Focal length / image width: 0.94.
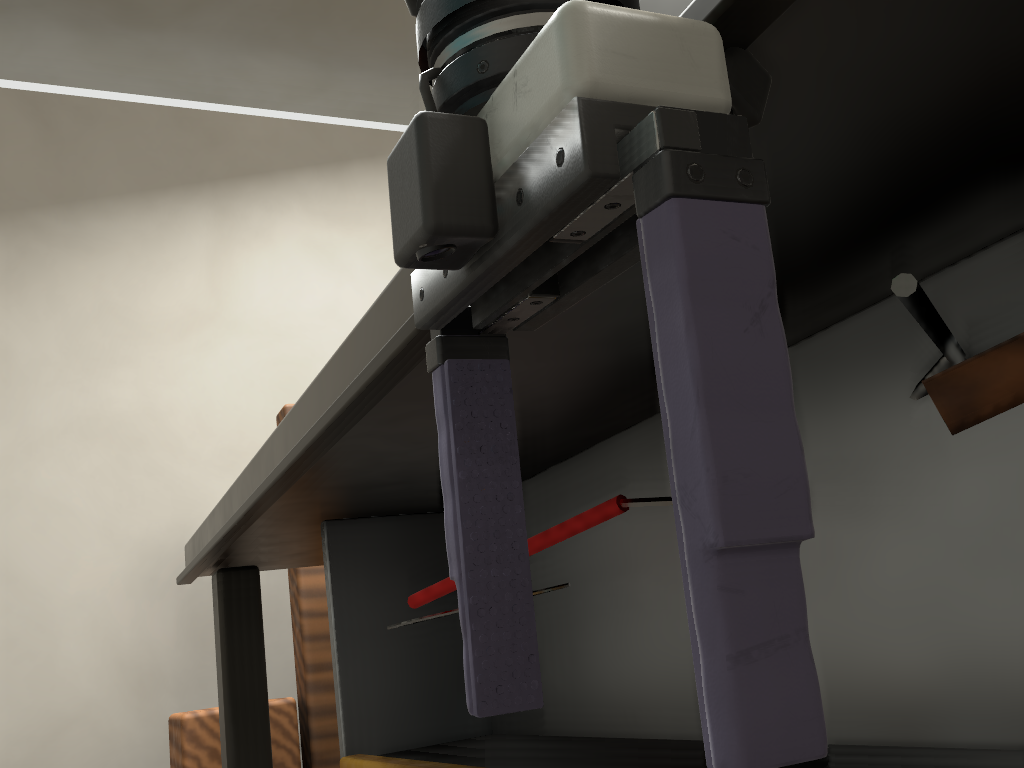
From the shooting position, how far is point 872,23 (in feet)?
1.144

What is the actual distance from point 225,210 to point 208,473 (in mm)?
729

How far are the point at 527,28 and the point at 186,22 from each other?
8.754 ft

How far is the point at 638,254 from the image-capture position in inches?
10.90

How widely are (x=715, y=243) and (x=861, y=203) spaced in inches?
13.14

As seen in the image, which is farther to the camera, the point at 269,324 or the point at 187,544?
the point at 269,324

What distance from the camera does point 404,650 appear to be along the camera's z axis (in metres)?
1.241

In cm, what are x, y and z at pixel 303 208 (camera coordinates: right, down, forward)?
(-58.7, -49.4, 271.5)

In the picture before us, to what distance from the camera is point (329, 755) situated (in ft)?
5.975

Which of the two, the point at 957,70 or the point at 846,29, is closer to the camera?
the point at 846,29

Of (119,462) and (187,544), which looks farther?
(119,462)

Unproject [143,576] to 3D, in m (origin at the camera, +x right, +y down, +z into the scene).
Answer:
(-0.861, 0.450, 2.254)

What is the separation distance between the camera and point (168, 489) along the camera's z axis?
2336 millimetres

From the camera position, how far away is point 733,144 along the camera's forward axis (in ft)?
0.714

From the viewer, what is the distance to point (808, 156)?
444mm

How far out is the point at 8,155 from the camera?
7.933 ft

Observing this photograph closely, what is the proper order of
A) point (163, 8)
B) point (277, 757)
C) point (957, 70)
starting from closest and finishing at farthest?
1. point (957, 70)
2. point (277, 757)
3. point (163, 8)

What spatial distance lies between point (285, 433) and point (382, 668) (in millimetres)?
418

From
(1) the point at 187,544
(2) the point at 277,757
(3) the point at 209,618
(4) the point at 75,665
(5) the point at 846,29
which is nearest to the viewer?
(5) the point at 846,29

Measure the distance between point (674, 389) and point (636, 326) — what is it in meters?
0.452

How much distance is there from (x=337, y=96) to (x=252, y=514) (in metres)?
2.252

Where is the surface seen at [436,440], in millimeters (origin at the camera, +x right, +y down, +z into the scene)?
(-70, 53, 900)

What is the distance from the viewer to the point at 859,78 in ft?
1.260
